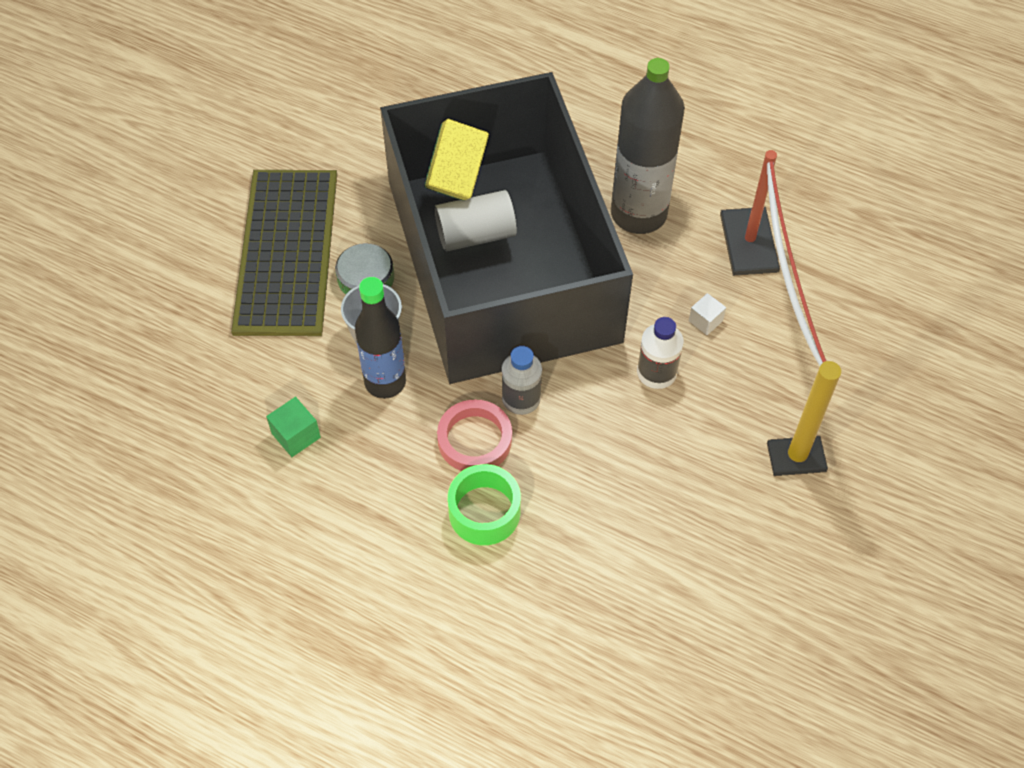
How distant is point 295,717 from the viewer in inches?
65.72

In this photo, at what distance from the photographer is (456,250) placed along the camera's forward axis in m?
2.03

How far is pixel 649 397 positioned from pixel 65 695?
0.86 meters

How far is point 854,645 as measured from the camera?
5.640 feet

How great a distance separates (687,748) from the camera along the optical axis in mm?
1651

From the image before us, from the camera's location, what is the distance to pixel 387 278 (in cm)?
197.2

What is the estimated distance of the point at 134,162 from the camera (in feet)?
6.97

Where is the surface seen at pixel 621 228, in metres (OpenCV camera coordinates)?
(0.166, -0.236, 2.059)

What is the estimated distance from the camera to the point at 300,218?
2.05 meters

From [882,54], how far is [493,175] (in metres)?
0.69

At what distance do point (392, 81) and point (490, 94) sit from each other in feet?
0.94

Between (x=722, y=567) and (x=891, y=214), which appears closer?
(x=722, y=567)

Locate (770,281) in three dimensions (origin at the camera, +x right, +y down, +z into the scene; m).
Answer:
(0.383, -0.152, 2.010)

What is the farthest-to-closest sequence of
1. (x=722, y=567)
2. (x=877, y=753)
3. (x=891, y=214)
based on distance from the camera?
(x=891, y=214), (x=722, y=567), (x=877, y=753)

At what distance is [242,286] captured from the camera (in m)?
1.99

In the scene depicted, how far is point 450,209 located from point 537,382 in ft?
0.98

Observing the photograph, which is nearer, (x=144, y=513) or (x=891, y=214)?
(x=144, y=513)
